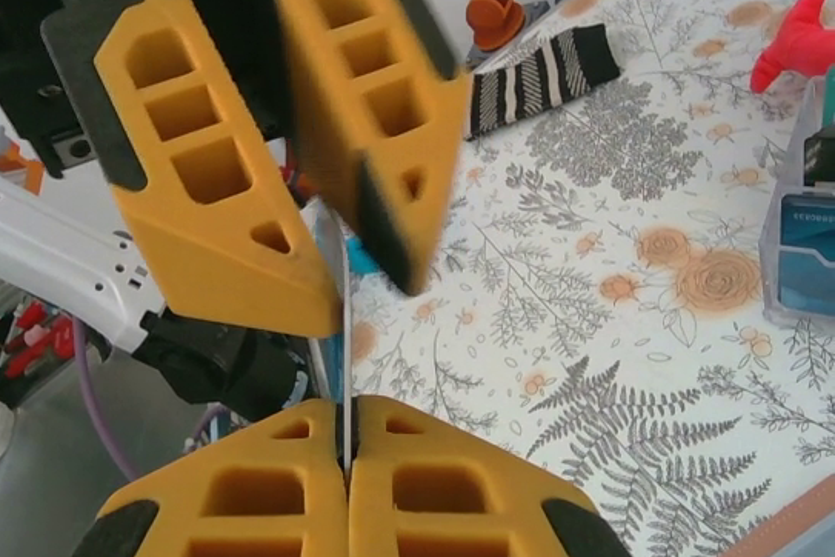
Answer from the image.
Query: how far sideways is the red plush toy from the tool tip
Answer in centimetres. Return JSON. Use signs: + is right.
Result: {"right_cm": 28.1}
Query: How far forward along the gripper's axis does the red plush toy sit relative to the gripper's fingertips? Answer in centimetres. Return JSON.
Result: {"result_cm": 30.6}
